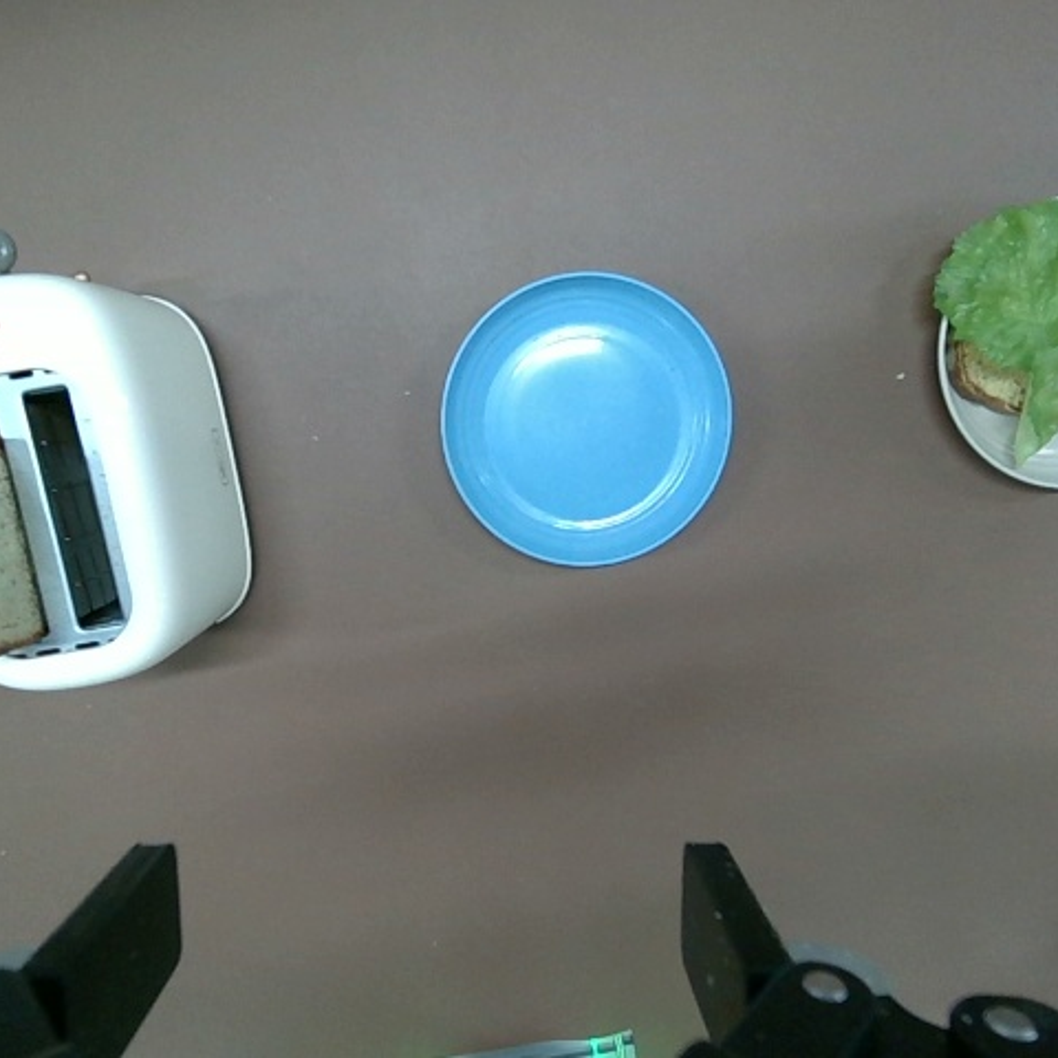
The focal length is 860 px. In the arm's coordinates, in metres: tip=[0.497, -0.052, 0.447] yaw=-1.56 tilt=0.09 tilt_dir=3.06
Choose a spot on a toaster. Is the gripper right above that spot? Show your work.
Toaster: at (91, 375)
Going straight down, the gripper lands at: (477, 515)
Gap right in the image ~ -0.195 m
Gap up in the image ~ 0.099 m
Image right, in the arm's axes = (cos(yaw), sin(yaw)) = (cos(-1.56), sin(-1.56)) = (0.011, -1.000)
Image up, in the arm's axes = (-sin(yaw), cos(yaw)) = (1.000, 0.011)
Move = gap right * image right + gap up * image up = -0.195 * (0.011, -1.000) + 0.099 * (1.000, 0.011) = (0.097, 0.196) m
New position = tip + move = (0.497, -0.052) + (0.097, 0.196) = (0.594, 0.144) m
Length of the move = sqrt(0.097**2 + 0.196**2) = 0.219 m
Lined up (within 0.02 m)? 0.219 >= 0.02, so no
